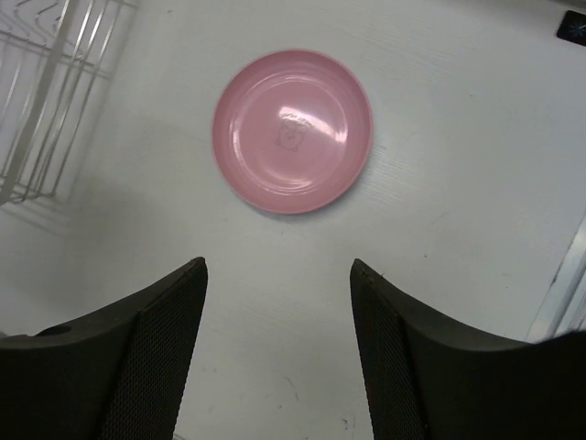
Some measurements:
[INFO] pixel (130, 289) range from camera: 50.3 cm
[INFO] which nearer pixel (476, 417) vs the pink plate at (293, 131): Pixel (476, 417)
[INFO] estimated 3D distance, pixel (373, 35) to the pink plate at (293, 131): 15.7 cm
